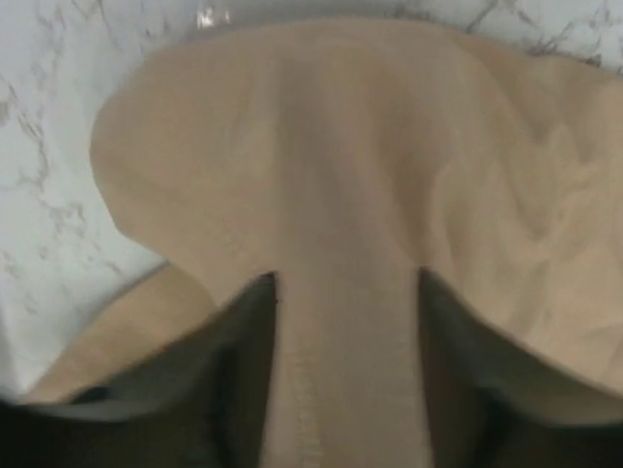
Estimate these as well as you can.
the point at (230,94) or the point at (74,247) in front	the point at (230,94)
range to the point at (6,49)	248 millimetres
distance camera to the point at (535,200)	251 millimetres
